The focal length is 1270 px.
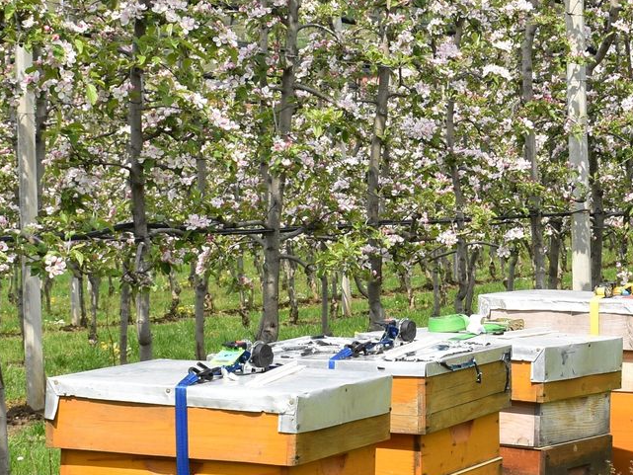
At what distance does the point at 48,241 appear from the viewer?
8.58 metres

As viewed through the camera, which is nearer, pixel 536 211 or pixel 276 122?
pixel 276 122

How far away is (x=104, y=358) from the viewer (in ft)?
66.1

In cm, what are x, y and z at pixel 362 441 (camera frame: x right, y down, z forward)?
(20, 87, 544)

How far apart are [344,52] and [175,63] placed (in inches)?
186

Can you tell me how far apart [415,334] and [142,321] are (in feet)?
15.6

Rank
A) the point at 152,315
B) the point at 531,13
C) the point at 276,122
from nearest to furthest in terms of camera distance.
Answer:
the point at 276,122 → the point at 531,13 → the point at 152,315

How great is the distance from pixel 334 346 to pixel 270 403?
1.64 m

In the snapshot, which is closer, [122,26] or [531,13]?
[122,26]

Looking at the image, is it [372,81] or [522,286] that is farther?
[522,286]

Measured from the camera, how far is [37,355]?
14350mm

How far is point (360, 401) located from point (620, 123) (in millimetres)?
8765

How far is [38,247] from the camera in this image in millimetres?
8462

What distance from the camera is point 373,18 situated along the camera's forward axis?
13.0m

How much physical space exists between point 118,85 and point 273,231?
63.5 inches

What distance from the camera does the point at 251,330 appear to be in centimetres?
2437

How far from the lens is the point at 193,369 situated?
5697mm

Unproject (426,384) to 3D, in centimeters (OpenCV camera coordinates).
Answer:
(50, 67, 579)

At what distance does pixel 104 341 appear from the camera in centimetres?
2424

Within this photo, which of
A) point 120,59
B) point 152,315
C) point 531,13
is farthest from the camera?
point 152,315

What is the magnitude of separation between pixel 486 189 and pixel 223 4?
22.6 feet

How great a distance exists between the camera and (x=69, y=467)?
558 cm

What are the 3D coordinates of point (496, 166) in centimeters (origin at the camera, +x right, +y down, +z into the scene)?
(195, -77, 1372)
